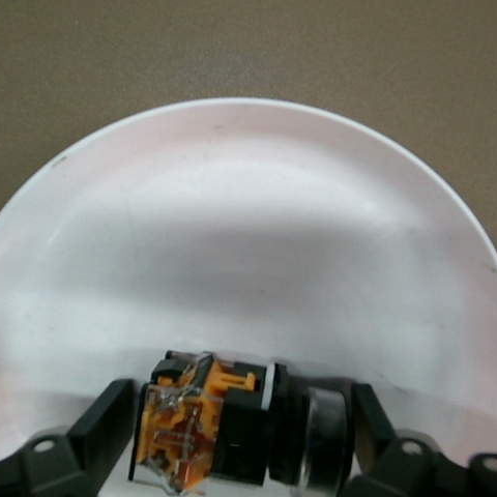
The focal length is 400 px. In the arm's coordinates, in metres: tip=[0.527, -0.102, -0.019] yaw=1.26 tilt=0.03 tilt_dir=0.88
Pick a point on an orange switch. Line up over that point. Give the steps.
Orange switch: pixel (218, 431)
Spot straight below the gripper: (245, 396)
Error right in the picture ≈ -0.007 m
Error up in the picture ≈ 0.011 m, ignoring height (the point only appears below the landing spot because of the viewpoint)
Picture right, in the arm's axes = (cos(yaw), sin(yaw)) = (cos(1.26), sin(1.26)) = (0.306, 0.952)
Picture up, in the arm's axes = (-sin(yaw), cos(yaw)) = (-0.952, 0.306)
Move = error right · picture right + error up · picture up = -0.007 · (0.306, 0.952) + 0.011 · (-0.952, 0.306) = (-0.013, -0.003) m
Goal = tip + move = (0.527, -0.102) + (-0.013, -0.003) = (0.514, -0.105) m
Distance to move = √((-0.013)² + (-0.003)²) = 0.013 m
Lined up already (within 0.02 m)? 0.013 < 0.02, so yes
